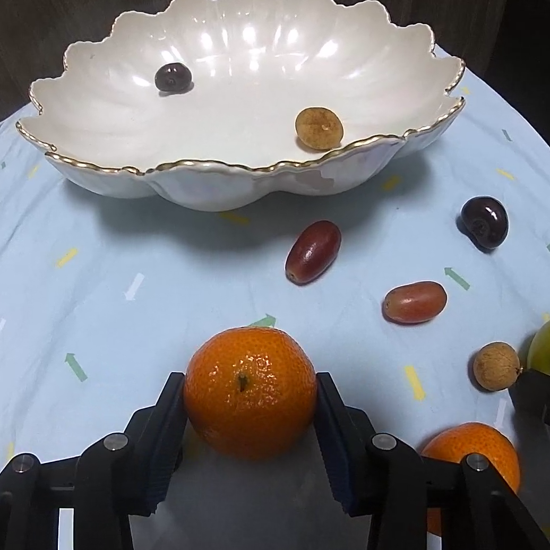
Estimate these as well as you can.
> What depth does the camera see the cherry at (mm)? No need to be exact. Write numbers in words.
Two hundred nine millimetres
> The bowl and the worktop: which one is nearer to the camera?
The bowl
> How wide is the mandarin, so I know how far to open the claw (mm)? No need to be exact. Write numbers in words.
Forty-three millimetres
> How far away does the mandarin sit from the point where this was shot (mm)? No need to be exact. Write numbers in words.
Ninety-four millimetres
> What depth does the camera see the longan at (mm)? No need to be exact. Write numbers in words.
One hundred sixty-two millimetres
